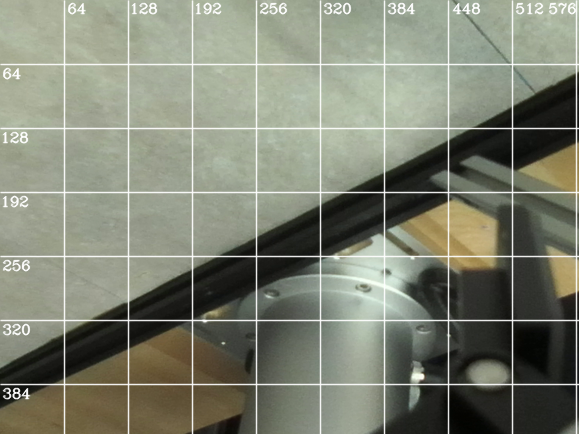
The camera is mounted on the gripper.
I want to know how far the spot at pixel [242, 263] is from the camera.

17.3 inches

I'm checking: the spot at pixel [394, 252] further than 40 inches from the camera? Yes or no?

no

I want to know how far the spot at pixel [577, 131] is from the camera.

12.6 inches

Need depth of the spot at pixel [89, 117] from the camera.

15.2 inches

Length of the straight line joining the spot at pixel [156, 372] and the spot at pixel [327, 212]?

8.8 inches

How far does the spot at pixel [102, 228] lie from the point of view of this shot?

17.8 inches

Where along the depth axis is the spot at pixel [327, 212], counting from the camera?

15.9 inches

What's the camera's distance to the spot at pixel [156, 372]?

22.3 inches

